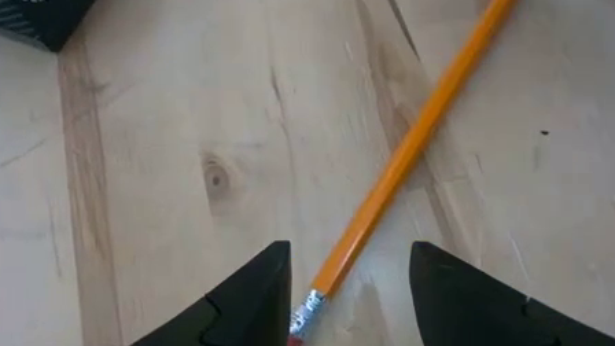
Query: Depth estimate for the spot at column 537, row 166, please. (in meters) Leave out the unit.
Result: 0.154
Query: In this image, which is closer: the spot at column 540, row 0 or the spot at column 162, row 236?
Result: spot at column 162, row 236
Query: Compute the norm of the vector from the spot at column 540, row 0 to the spot at column 353, row 294. (in meters) Leave out the unit.
Result: 0.143
Query: Tell me the distance between the camera and the spot at column 291, row 36. (in meters) Leave out the unit.
Result: 0.172
Query: Is distance camera to the spot at column 201, row 125 smaller than 0.09 metres?
Result: No.
Query: distance from the spot at column 121, row 232 to the spot at column 537, row 166 (meters)? Leave out the unit.
Result: 0.142
Query: Give me the direct distance from the spot at column 201, row 125 to the spot at column 162, row 236. (in meters) Leave out the unit.
Result: 0.041
